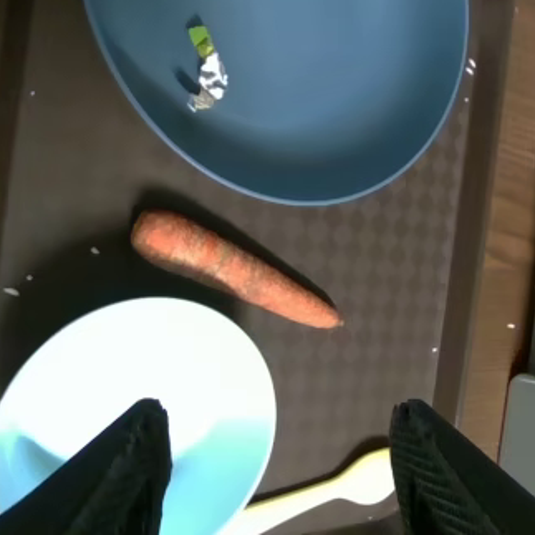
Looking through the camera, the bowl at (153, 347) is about 254mm away.
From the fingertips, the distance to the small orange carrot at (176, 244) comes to 161mm.
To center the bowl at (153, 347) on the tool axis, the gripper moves 58mm left and 85mm down.
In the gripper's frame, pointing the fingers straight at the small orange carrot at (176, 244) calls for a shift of 46mm left and 39mm down.
